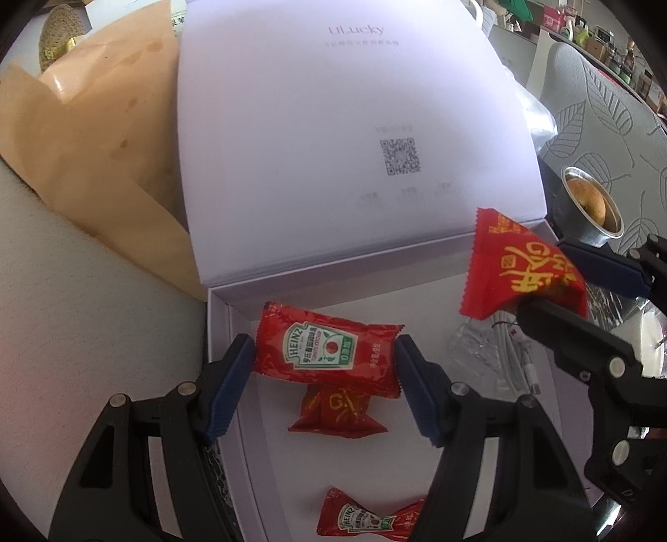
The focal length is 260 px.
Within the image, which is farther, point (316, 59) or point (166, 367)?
point (166, 367)

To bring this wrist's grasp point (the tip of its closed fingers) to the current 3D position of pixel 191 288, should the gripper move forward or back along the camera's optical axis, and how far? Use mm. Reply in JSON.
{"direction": "forward", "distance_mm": 29}

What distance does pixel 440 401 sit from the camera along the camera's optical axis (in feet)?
0.225

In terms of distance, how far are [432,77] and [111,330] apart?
0.754 feet

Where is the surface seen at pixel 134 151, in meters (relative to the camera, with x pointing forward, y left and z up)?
(0.104, 0.107, 0.066)

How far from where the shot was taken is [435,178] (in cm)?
11.9

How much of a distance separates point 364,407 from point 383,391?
21 mm

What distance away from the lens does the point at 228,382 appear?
0.266 feet

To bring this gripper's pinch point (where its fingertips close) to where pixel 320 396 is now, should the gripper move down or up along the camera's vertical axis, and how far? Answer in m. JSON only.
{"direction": "down", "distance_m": 0.031}

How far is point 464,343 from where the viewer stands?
0.490ft

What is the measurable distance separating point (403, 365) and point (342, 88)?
0.138 meters

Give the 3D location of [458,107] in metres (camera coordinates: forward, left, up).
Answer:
(0.113, -0.079, 0.094)

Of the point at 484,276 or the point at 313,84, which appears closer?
the point at 484,276

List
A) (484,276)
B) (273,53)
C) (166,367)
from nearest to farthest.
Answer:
(484,276), (273,53), (166,367)

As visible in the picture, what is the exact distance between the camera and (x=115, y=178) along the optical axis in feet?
0.250

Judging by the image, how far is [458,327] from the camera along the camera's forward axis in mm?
156

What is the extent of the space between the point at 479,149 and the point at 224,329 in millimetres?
176

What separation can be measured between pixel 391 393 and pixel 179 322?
0.139 meters

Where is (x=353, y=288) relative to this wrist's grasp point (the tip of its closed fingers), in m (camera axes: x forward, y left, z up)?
(0.024, -0.018, 0.022)

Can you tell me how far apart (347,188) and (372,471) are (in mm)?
163

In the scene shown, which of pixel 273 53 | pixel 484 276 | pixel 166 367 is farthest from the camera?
pixel 166 367

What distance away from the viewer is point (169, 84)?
104 mm

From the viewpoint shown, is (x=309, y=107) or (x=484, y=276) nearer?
(x=484, y=276)

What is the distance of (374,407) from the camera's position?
138 millimetres

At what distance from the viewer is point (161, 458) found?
0.096 meters

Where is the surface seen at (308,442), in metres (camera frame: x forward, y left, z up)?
(0.130, 0.010, -0.107)

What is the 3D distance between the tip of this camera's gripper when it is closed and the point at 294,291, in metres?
0.030
